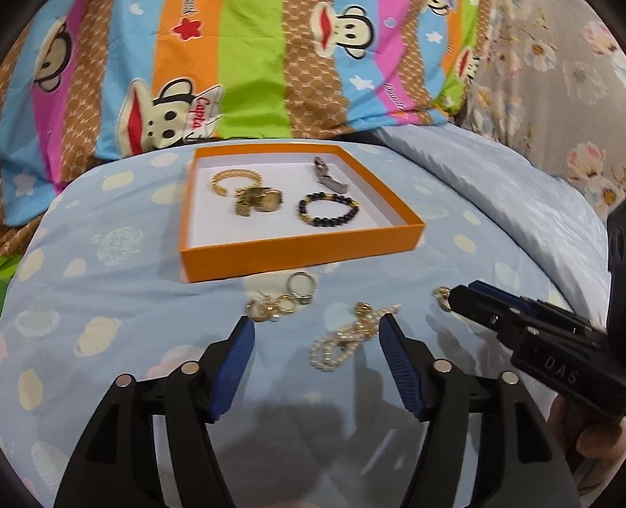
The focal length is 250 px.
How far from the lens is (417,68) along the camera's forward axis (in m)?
0.579

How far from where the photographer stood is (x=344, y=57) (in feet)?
1.559

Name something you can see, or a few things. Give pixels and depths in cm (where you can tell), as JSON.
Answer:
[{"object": "orange-rimmed white tray", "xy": [299, 250], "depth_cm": 17.7}, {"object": "dark bead bracelet", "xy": [329, 209]}, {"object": "pale blue pillow", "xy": [495, 186], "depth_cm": 37.5}, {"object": "gold bangle", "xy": [235, 180]}, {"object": "pearl necklace", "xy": [346, 340]}, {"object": "light blue spotted sheet", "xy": [95, 274]}]

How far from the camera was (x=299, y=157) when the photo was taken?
336mm

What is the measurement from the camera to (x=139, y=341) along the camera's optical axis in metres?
0.123

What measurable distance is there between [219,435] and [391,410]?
0.098 metres

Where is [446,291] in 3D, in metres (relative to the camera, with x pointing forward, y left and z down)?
(0.193, -0.118, 0.033)

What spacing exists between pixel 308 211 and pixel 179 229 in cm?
13.1

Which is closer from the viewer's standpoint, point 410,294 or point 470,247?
point 410,294

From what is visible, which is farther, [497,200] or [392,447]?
[497,200]

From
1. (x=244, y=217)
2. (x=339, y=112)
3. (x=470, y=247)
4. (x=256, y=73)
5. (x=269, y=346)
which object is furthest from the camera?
(x=339, y=112)

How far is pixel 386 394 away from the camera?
0.415 feet

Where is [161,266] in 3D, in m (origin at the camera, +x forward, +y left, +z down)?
(0.170, 0.121, 0.010)

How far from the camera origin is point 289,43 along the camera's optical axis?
1.295 feet

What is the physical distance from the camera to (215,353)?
0.276 ft

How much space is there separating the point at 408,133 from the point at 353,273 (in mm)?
464

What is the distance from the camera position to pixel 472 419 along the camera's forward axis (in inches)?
4.39

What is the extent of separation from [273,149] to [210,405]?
0.319 metres
